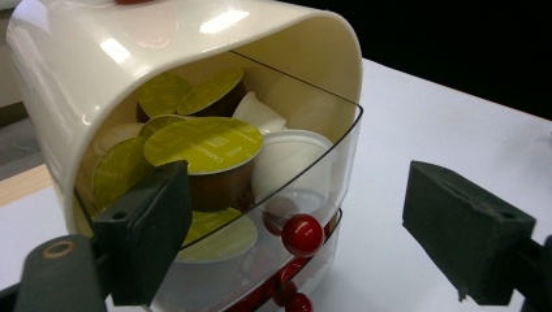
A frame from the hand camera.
- What's the depth of the point at column 393, row 159 in this frame? Answer in inches. No need to be exact.
- 14 inches
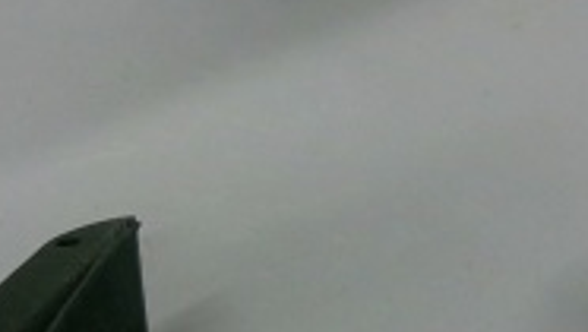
- What's the depth of the point at column 393, row 169 in this frame? Answer in inches. No need to be exact.
- 5 inches
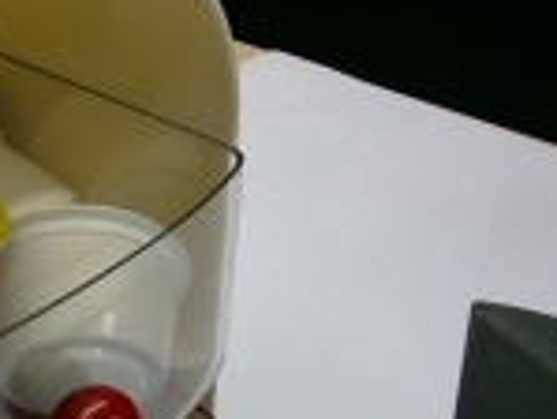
- What's the depth of the point at column 106, row 248 in this frame? Answer in inches. No need to be exact.
- 6 inches
